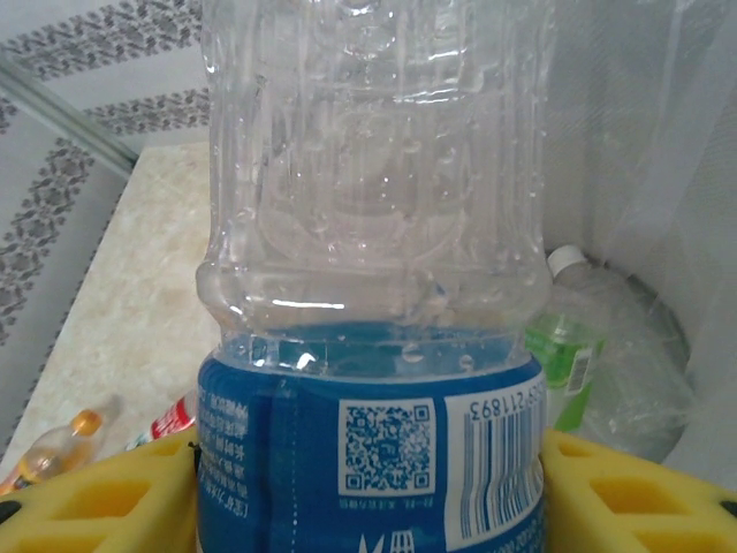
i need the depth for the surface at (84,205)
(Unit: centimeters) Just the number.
80.1
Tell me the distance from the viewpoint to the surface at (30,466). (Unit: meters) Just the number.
0.543
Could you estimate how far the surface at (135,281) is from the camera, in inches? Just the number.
27.0
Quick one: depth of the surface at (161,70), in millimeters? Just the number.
605
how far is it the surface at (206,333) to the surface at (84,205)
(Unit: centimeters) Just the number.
41.7
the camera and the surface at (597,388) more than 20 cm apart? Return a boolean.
True
